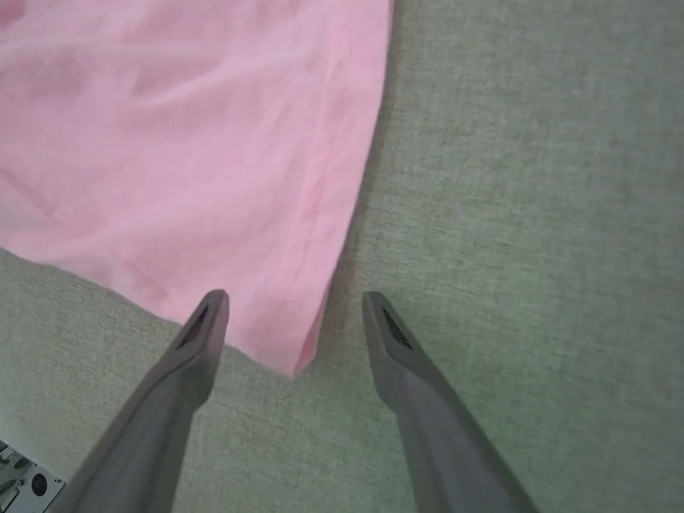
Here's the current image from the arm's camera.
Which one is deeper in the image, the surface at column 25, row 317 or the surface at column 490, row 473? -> the surface at column 25, row 317
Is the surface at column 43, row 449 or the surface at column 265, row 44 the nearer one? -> the surface at column 265, row 44
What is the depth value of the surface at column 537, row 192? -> 10.5 cm
